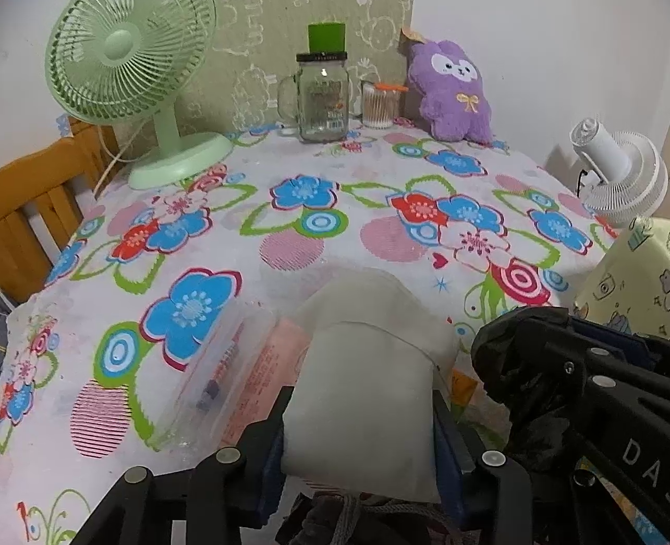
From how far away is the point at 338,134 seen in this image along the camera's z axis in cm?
45.2

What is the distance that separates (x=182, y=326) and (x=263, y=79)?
478 millimetres

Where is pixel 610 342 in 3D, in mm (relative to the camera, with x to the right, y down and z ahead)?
(115, 25, 96)

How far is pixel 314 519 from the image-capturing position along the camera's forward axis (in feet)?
0.308

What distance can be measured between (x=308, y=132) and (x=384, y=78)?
22.9 centimetres

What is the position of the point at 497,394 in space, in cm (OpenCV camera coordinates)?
(8.0, 5.9, 13.6)

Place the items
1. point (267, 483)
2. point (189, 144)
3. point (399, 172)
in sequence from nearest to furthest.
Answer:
point (267, 483), point (399, 172), point (189, 144)

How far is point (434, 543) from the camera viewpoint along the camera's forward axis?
4.19 inches

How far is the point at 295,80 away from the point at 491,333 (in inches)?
16.93

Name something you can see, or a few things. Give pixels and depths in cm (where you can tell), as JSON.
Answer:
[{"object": "clear plastic package", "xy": [208, 381]}, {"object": "table", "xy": [302, 240], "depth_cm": 27.8}, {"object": "pink pack", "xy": [271, 370], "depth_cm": 17.4}]

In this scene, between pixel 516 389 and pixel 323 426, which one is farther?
pixel 516 389

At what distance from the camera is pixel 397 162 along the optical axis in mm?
403

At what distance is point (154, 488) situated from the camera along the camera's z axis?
0.059 metres

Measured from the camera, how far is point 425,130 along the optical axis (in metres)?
0.520

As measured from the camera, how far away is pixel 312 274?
0.244 m

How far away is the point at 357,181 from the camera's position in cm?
35.9

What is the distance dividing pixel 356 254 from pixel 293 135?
332 millimetres
